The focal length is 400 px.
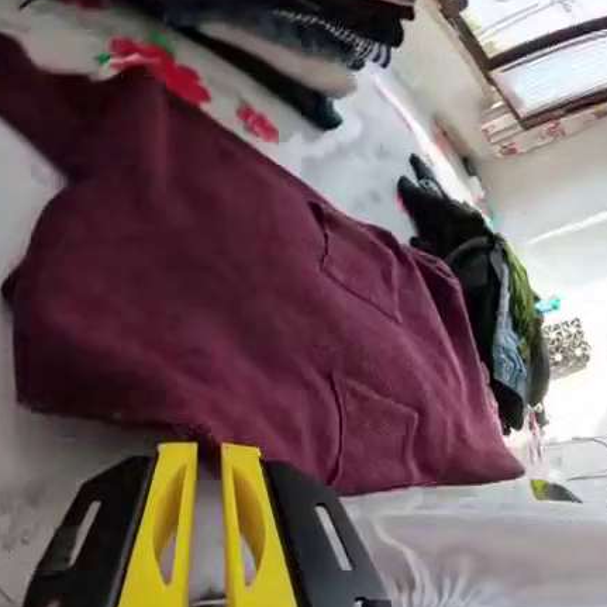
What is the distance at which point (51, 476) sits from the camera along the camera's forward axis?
222mm

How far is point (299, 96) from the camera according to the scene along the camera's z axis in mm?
809

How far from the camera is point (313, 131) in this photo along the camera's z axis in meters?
0.846

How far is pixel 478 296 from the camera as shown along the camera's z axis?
1.151 m

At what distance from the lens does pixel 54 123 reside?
352 millimetres

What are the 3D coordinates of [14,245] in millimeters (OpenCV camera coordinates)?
(-231, -66, 282)

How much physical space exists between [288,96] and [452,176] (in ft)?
5.327

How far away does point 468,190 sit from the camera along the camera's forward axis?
96.22 inches

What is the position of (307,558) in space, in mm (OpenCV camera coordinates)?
(3, 53, 73)

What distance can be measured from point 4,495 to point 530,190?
321.7 centimetres

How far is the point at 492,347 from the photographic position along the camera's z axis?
1159 mm

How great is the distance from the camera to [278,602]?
6.1 cm

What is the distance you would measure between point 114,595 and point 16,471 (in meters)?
0.227

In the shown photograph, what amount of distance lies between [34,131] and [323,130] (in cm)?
66.3

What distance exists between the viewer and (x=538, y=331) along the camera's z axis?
4.115ft

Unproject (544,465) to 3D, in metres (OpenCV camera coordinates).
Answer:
(1.404, 0.769, 1.944)

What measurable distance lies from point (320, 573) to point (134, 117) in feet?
1.490
